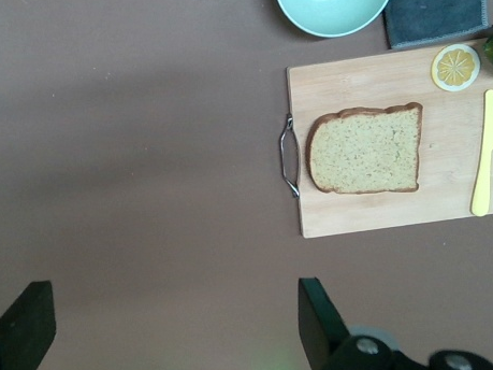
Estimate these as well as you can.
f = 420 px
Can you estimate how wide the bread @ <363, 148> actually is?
Just about 14.4 cm.
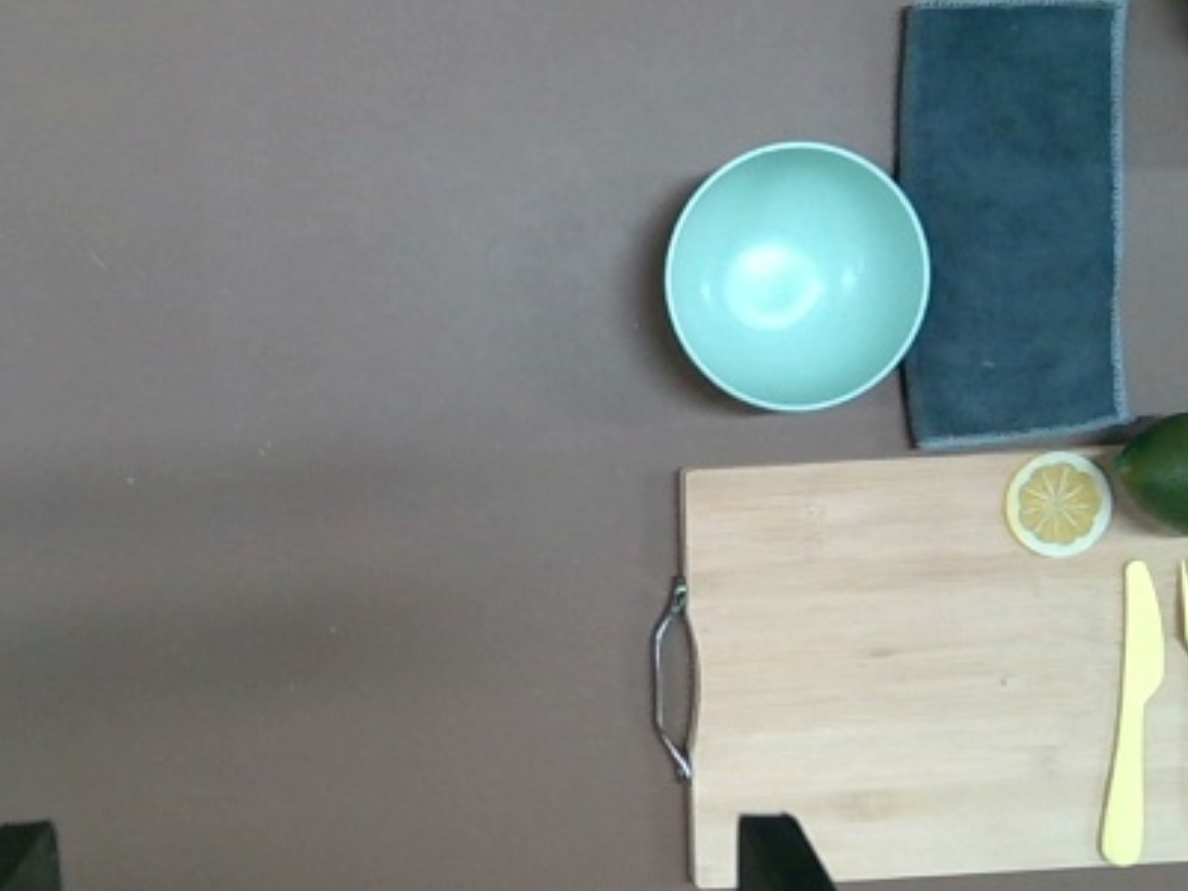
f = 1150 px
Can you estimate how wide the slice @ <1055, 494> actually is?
Just about 5.9 cm.
